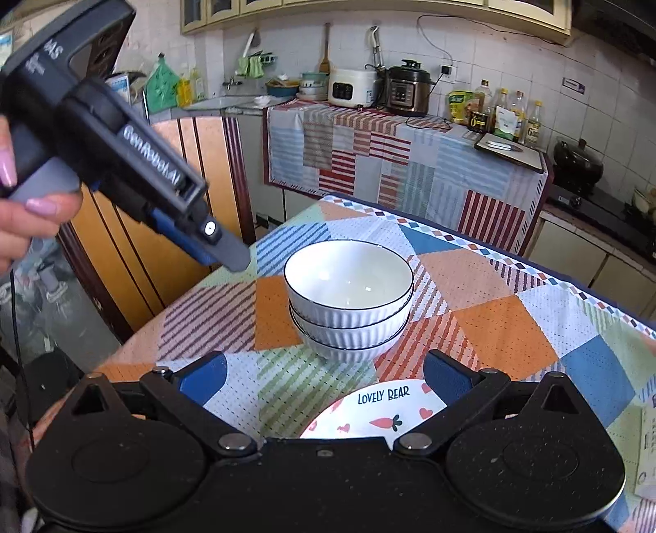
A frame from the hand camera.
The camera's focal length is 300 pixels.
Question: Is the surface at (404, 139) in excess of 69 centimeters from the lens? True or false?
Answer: true

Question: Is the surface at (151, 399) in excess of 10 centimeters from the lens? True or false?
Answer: false

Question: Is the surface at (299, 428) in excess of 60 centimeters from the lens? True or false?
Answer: false

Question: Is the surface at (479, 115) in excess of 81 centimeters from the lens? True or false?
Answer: true

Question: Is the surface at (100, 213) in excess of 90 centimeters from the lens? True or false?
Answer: false

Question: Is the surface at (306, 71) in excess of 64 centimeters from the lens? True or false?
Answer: true

